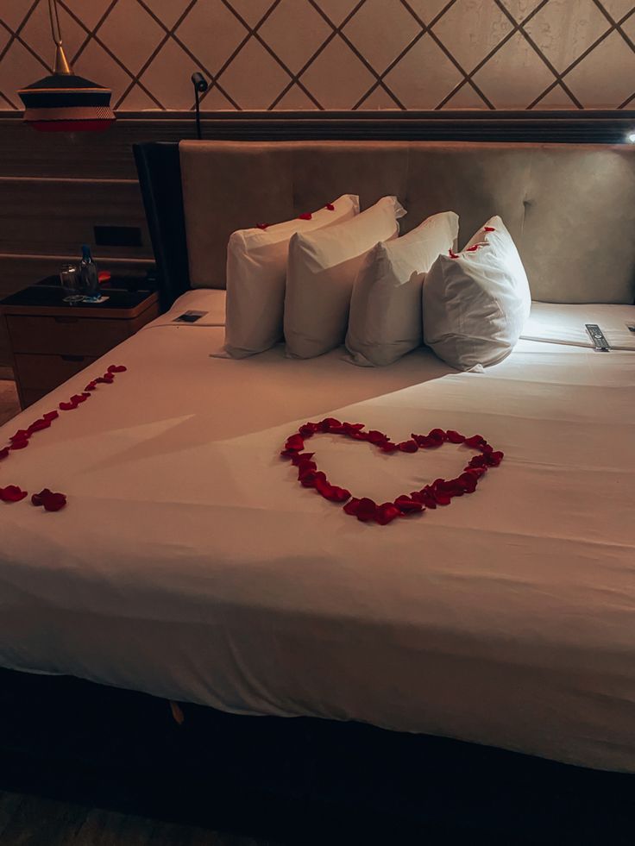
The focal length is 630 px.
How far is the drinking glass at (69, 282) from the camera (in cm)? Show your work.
Edge pixels: (68, 265), (73, 304)
Actual span ≈ 15.6 cm
Apparent span = √((73 − 68)² + (304 − 265)²) = 39 px
Distance = focal length × actual span ÷ apparent span = 630 × 15.6 ÷ 39 = 252.0 cm
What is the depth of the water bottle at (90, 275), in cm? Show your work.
Edge pixels: (86, 245), (91, 298)
Actual span ≈ 21.6 cm
Apparent span = √((91 − 86)² + (298 − 245)²) = 53 px
Distance = focal length × actual span ÷ apparent span = 630 × 21.6 ÷ 53 = 256.8 cm
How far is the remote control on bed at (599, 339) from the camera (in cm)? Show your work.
Edge pixels: (590, 323), (603, 352)
Actual span ≈ 10.0 cm
Apparent span = √((603 − 590)² + (352 − 323)²) = 32 px
Distance = focal length × actual span ÷ apparent span = 630 × 10.0 ÷ 32 = 196.9 cm
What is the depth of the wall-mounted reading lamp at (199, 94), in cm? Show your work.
Edge pixels: (195, 71), (201, 139)
Actual span ≈ 26.6 cm
Apparent span = √((201 − 195)² + (139 − 71)²) = 68 px
Distance = focal length × actual span ÷ apparent span = 630 × 26.6 ÷ 68 = 246.4 cm
